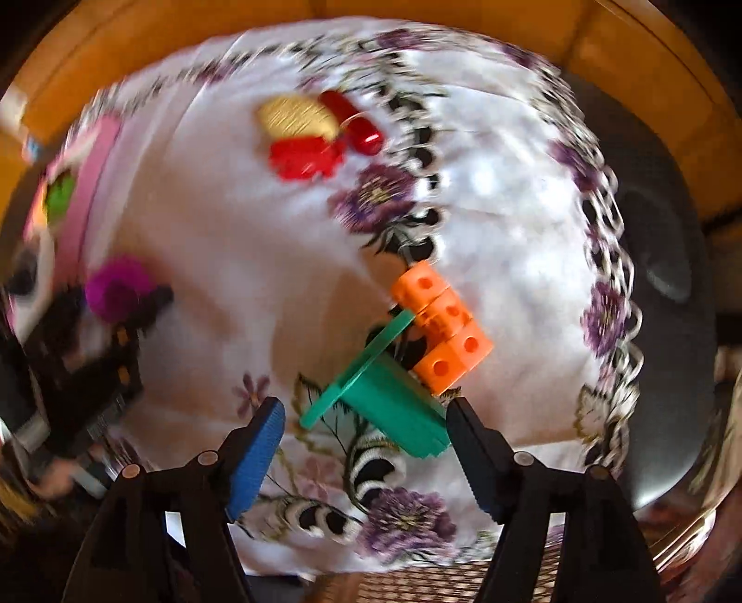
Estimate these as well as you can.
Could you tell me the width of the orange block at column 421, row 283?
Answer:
25 millimetres.
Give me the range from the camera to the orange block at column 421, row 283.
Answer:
140 millimetres.
